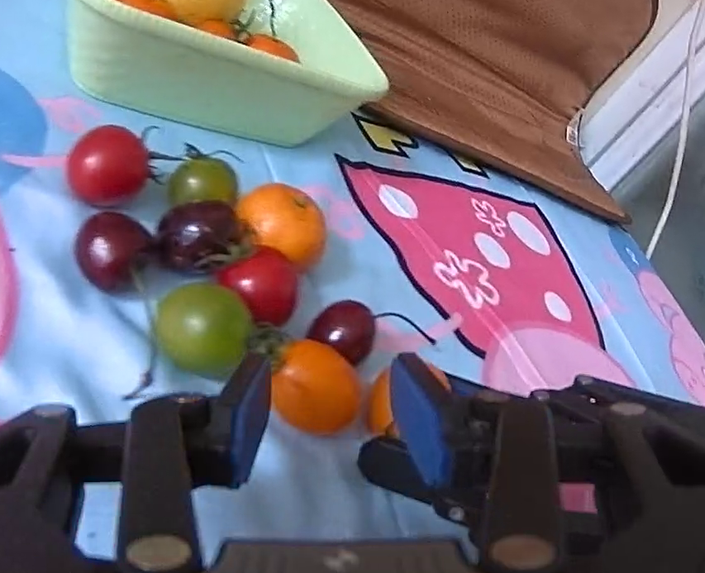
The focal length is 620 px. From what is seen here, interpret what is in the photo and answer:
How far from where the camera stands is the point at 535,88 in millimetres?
617

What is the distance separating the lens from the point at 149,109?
0.259 metres

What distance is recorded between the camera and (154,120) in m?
0.262

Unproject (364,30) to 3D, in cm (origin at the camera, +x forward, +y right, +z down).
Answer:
(48.6, 1.1, -21.4)

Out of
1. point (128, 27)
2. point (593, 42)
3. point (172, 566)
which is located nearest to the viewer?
point (172, 566)

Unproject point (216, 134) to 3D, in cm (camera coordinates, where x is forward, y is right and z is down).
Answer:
(28.3, -6.5, -7.2)

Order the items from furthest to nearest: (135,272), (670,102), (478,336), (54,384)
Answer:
(670,102) → (478,336) → (135,272) → (54,384)

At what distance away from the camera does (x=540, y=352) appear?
1.056 ft

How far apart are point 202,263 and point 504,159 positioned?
0.319 meters

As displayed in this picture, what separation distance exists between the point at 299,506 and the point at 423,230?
19.1cm

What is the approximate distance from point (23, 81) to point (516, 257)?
0.300 meters

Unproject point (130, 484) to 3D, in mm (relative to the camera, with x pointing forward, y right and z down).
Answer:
(73, -28, 26)

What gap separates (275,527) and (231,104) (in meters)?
0.183

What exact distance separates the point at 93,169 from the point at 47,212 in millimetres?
22

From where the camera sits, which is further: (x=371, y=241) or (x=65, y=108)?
(x=371, y=241)

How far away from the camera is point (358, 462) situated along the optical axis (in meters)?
0.200

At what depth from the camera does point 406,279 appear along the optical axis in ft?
0.967

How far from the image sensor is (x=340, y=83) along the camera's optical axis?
271mm

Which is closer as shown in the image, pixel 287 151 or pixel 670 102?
pixel 287 151

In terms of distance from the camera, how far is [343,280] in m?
0.265

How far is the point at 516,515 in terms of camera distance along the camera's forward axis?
0.229 feet

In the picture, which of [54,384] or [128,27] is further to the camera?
[128,27]

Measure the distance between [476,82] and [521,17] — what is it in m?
0.078
